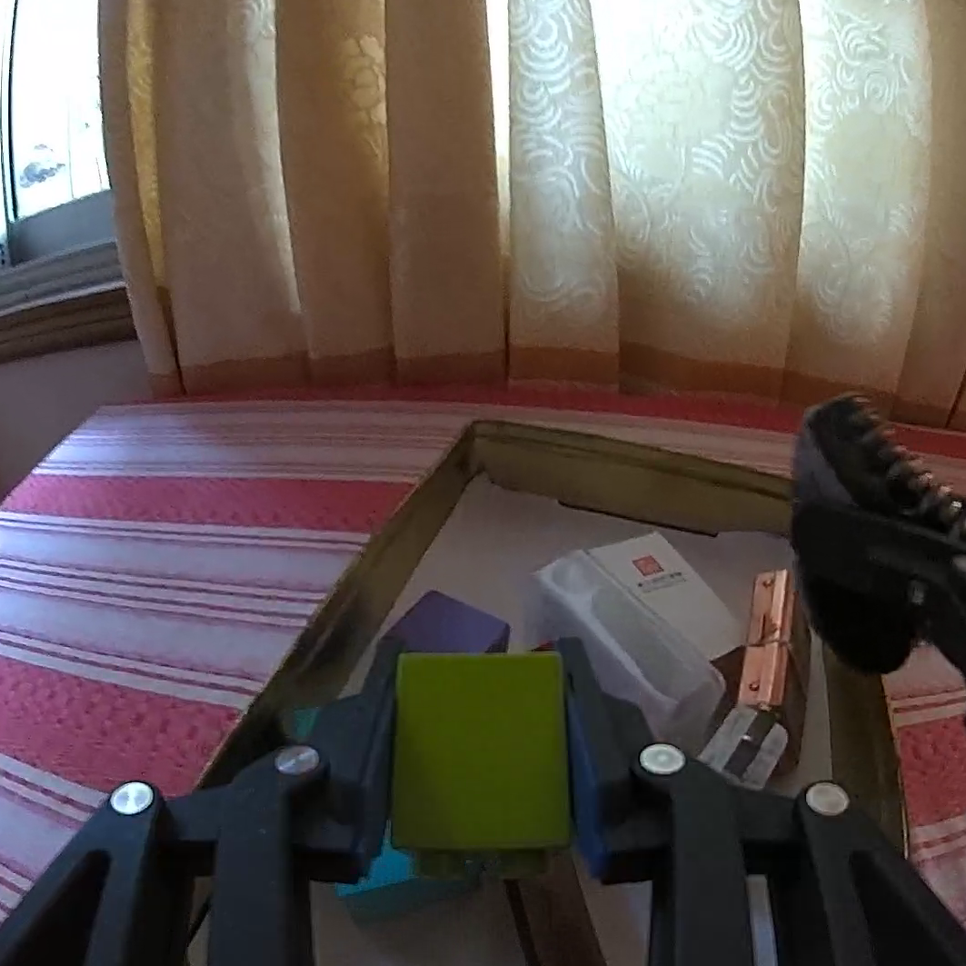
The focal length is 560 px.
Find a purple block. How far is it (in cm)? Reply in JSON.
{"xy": [437, 624], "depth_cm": 20.8}
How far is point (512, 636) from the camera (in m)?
0.231
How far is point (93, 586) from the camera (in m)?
0.247
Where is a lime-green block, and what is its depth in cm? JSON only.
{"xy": [477, 723], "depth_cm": 9.4}
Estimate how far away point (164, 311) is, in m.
0.410
